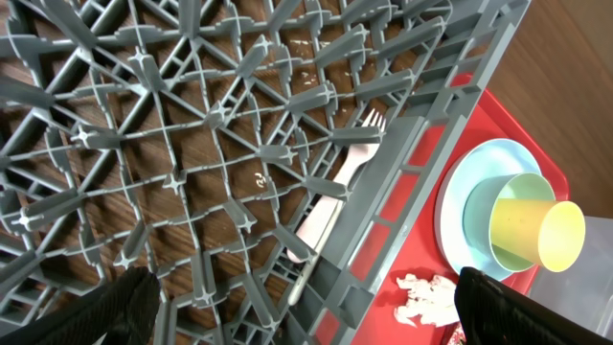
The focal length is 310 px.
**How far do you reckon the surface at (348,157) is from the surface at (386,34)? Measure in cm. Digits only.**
14.3

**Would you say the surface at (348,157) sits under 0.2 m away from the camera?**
No.

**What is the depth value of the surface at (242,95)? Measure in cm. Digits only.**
26.8

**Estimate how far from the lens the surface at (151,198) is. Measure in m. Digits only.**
0.260

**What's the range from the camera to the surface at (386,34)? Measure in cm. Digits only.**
33.4

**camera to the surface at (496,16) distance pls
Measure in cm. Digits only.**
29.2

